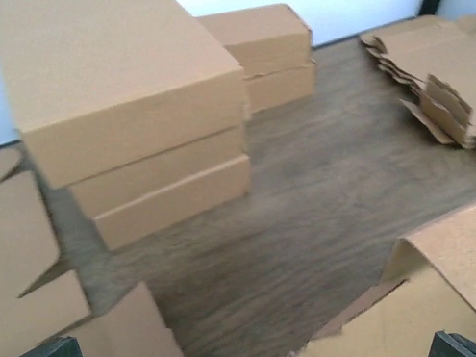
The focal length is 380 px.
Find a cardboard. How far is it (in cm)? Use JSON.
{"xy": [106, 92], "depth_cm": 29.6}
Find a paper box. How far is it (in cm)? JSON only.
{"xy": [267, 38], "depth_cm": 50.7}
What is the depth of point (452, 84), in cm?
60.2
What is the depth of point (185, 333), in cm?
37.0
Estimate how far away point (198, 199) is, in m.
0.439
